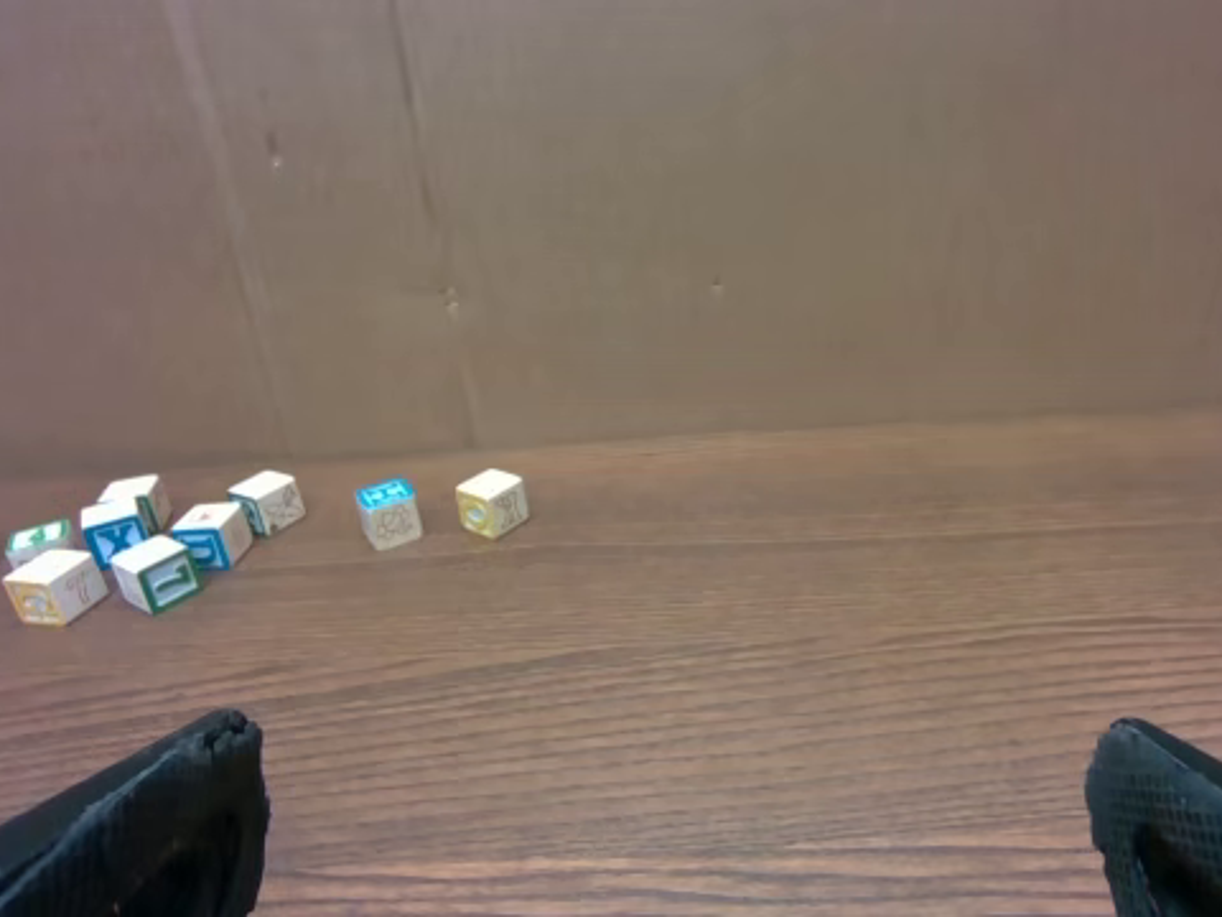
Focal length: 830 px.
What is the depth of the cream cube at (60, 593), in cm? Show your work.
Physical size: about 4.2 cm
Opposite edges: (37, 556), (76, 618)
Size in pixels = sqrt((76 - 37)^2 + (618 - 556)^2) = 73 px
Depth = focal length * physical size / size in pixels = 830 * 4.2 / 73 = 47.8 cm
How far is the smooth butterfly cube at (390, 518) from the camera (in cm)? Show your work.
Physical size: about 4.1 cm
Opposite edges: (381, 482), (397, 546)
Size in pixels = sqrt((397 - 381)^2 + (546 - 482)^2) = 66 px
Depth = focal length * physical size / size in pixels = 830 * 4.1 / 66 = 51.6 cm
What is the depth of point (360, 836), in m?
0.31
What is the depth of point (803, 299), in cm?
60.0
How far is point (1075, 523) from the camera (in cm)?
48.4
